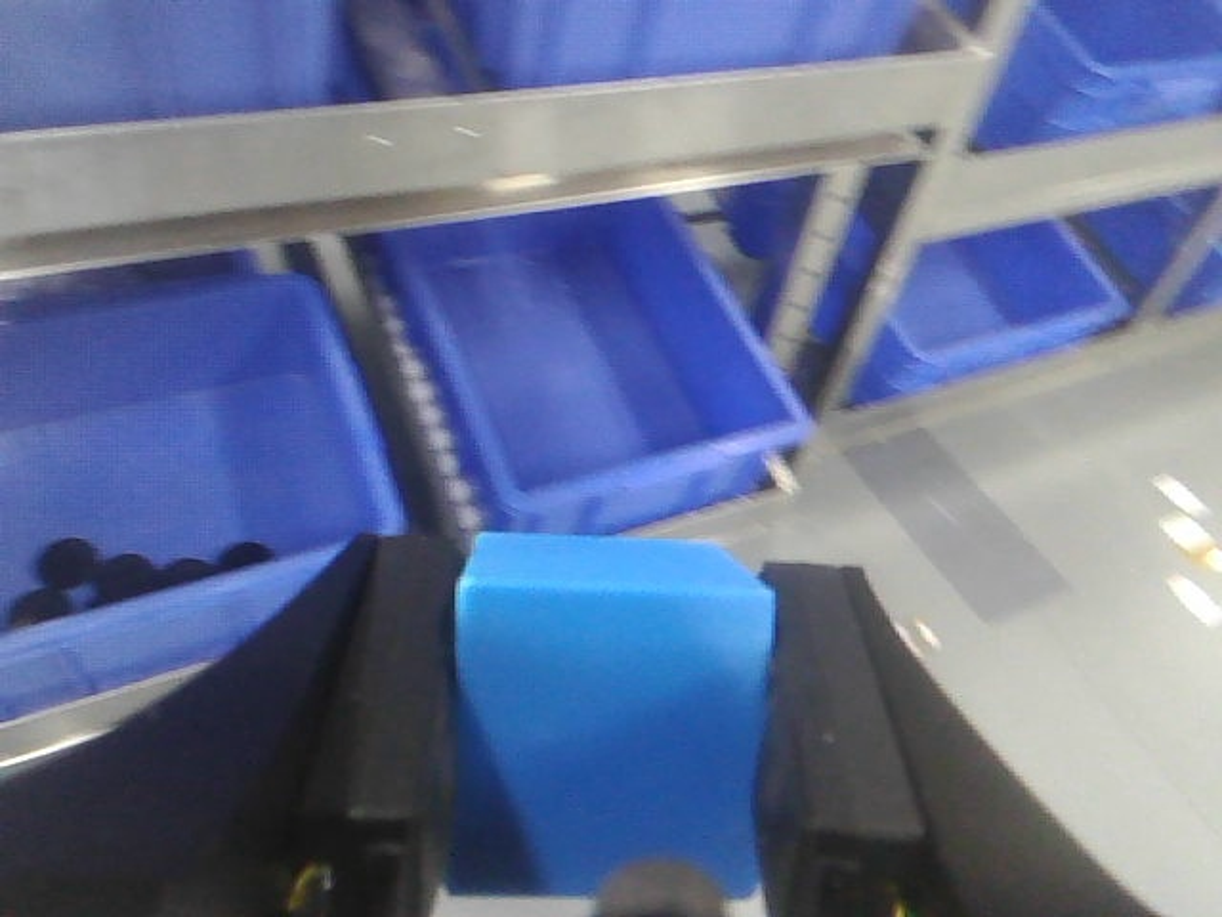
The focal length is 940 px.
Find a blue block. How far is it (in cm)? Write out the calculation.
Position in the image: (611, 709)
Opposite edges: (609, 875), (617, 537)
Apparent size = √((617 - 609)² + (875 - 537)²) = 338 px
Real size ≈ 4.0 cm
Depth = focal length × real size / apparent size = 940 × 4.0 / 338 = 11.1 cm
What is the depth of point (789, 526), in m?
1.362
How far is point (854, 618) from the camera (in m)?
0.101
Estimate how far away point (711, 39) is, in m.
0.658
